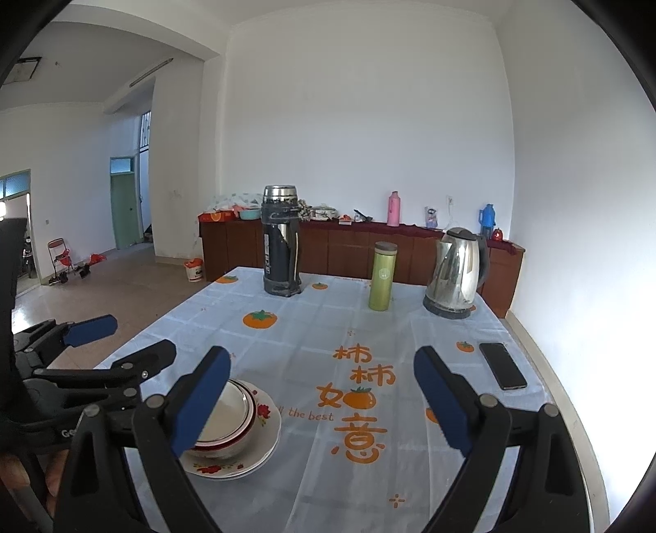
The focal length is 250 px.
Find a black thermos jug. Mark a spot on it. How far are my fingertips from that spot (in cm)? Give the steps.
Where the fingertips would meet: at (322, 350), depth ≈ 12.9 cm
Black thermos jug: at (281, 226), depth ≈ 69.5 cm
Forward = object depth - fingertip depth = 69.5 - 12.9 = 56.6 cm
Right of the fingertips ≈ -11.3 cm
Down from the fingertips ≈ -19.0 cm
Total distance = sqrt(forward^2 + right^2 + down^2) = sqrt(56.6^2 + (-11.3)^2 + (-19.0)^2) = 60.8 cm
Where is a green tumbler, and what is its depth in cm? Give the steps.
Pixel: (386, 250)
Edge pixels: (379, 311), (386, 242)
Span in the image = sqrt((386 - 379)^2 + (311 - 242)^2) = 69 px
Actual span ≈ 19.3 cm
Distance from the camera = focal length * actual span / span in the image = 250 * 19.3 / 69 = 69.9 cm
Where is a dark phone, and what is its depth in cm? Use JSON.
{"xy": [506, 372], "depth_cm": 40.1}
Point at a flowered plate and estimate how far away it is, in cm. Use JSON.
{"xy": [263, 443], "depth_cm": 26.5}
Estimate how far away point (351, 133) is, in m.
2.369
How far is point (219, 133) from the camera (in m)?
2.698
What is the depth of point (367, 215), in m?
2.631
